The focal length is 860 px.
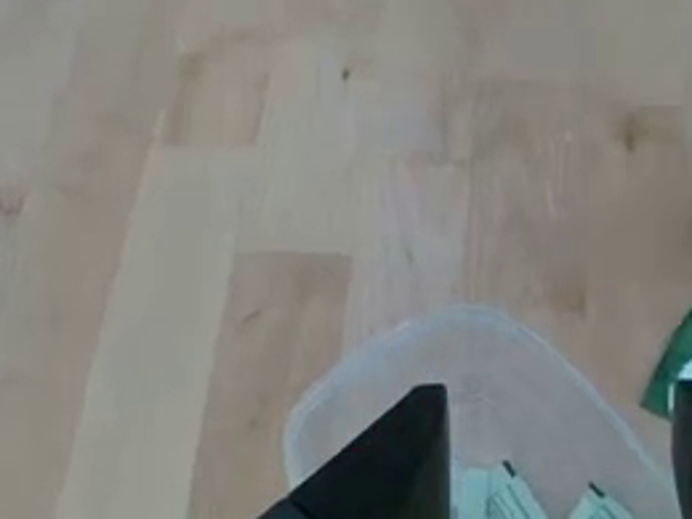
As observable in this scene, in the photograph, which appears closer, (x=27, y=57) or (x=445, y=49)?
(x=445, y=49)

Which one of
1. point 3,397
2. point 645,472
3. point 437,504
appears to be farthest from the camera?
point 3,397

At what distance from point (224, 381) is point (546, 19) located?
0.726 feet

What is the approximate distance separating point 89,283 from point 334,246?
98 mm

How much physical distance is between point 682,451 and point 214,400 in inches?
9.85

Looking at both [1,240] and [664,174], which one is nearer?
[664,174]

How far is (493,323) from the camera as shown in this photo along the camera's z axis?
0.328 m

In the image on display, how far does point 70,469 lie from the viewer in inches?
12.79

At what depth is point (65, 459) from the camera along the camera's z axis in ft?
1.072

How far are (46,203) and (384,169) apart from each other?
143 millimetres

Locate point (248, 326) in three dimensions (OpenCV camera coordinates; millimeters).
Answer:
(-36, 26, 342)

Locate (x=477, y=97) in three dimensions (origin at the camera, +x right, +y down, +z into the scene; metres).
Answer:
(0.060, -0.073, 0.381)

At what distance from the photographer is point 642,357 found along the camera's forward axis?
312 mm

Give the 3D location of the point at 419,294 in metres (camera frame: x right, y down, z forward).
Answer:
(0.030, 0.014, 0.338)

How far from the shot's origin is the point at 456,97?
383mm

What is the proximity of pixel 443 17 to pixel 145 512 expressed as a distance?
0.252 meters

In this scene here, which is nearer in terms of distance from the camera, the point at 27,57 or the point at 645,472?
the point at 645,472

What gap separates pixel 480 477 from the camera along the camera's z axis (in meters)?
0.298

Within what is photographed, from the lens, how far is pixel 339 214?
36.1cm

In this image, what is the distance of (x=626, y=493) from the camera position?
0.951 feet

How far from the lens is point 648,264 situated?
0.330 metres

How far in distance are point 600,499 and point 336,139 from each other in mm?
186

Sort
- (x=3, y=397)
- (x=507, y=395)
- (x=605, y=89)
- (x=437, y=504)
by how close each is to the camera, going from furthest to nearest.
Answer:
(x=605, y=89), (x=3, y=397), (x=507, y=395), (x=437, y=504)
